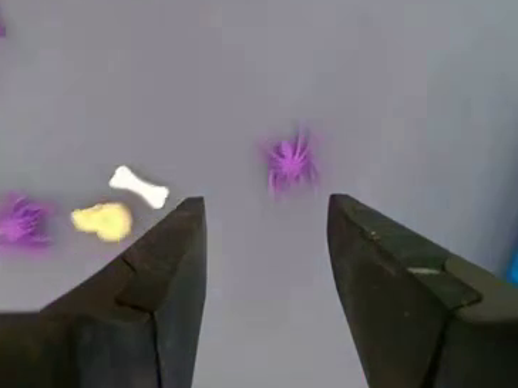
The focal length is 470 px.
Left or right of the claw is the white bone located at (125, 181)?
left

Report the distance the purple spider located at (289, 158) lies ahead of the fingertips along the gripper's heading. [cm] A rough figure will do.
9 cm

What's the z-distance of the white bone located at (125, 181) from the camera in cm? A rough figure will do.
20 cm

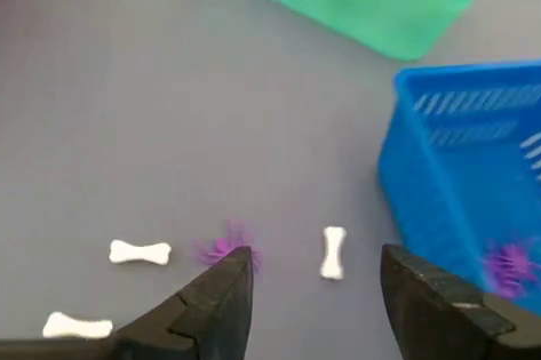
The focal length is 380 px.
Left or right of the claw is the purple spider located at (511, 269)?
right

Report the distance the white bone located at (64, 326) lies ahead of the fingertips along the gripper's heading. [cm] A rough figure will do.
2 cm

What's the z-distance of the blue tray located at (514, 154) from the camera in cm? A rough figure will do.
21 cm

